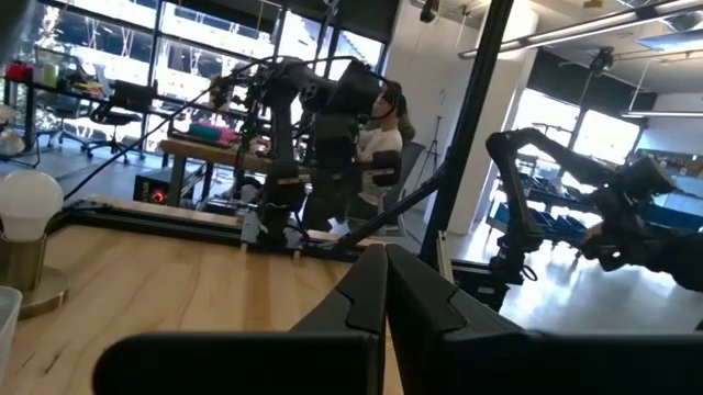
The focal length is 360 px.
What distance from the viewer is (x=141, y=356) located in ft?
0.116

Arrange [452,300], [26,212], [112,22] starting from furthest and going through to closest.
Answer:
[112,22]
[26,212]
[452,300]

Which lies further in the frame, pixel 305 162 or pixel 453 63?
pixel 453 63

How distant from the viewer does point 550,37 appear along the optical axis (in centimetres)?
311.2

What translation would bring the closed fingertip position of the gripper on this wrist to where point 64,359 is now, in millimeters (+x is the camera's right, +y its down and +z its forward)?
(-297, 138, 239)

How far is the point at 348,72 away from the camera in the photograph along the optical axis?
0.515m

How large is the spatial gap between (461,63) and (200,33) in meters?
3.046

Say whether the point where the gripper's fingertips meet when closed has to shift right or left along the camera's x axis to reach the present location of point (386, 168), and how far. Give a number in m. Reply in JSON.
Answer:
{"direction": "right", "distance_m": 0.037}

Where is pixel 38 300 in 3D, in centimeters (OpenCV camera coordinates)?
(-35.6, 11.2, 39.8)

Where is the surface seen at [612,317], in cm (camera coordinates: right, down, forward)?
(233.3, 105.5, 317.6)

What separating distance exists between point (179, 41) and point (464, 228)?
4119 millimetres

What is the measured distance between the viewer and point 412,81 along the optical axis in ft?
13.832

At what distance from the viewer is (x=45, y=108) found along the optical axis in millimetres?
3644

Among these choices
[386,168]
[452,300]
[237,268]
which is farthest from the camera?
[237,268]

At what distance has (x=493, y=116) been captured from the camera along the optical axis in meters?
4.434

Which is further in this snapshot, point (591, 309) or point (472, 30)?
point (472, 30)

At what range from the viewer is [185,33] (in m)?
4.001

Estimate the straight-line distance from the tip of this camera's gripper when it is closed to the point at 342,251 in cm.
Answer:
67.9

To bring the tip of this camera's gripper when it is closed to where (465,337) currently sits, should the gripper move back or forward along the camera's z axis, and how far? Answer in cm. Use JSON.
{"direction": "back", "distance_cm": 5.5}

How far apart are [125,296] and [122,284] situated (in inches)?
1.25

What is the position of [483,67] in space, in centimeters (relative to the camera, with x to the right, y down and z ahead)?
(26.9, -27.6, 73.2)

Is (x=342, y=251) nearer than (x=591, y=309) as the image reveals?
Yes

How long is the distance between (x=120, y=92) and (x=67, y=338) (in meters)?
3.969

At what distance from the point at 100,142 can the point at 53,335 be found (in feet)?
14.654

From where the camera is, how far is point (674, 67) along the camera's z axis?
4.092 meters

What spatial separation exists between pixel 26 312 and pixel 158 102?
3849 mm

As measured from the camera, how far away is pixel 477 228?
15.627ft
